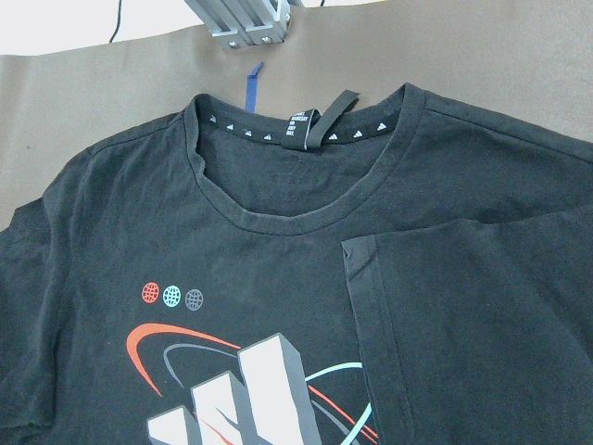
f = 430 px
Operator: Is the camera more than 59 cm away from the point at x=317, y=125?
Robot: No
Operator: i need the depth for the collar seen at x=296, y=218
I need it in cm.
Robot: 34
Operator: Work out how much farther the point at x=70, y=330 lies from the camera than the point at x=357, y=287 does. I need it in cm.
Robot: 9
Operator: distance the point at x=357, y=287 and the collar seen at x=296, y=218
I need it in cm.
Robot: 7
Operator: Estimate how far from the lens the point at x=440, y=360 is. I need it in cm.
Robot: 28
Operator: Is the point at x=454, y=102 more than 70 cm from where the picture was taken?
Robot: No
